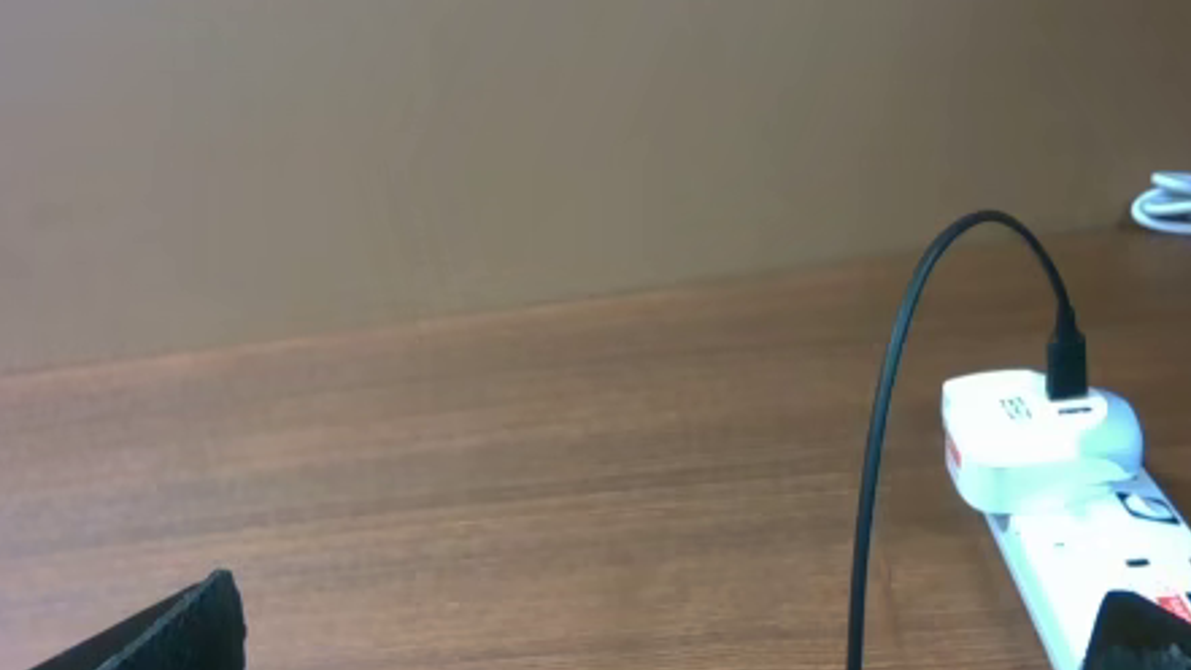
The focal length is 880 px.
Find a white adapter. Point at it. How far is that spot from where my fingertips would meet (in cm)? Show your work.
Where the fingertips would meet: pixel (664, 630), depth ≈ 9.5 cm
White adapter: pixel (1043, 457), depth ≈ 32.3 cm
Ahead = object depth - fingertip depth = 32.3 - 9.5 = 22.8 cm
Right of the fingertips ≈ 14.0 cm
Down from the fingertips ≈ 2.1 cm
Distance = √(ahead² + right² + down²) = √(22.8² + 14.0² + 2.1²) = 26.8 cm
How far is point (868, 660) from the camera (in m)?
0.315
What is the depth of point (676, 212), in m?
0.613
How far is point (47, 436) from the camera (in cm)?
56.4
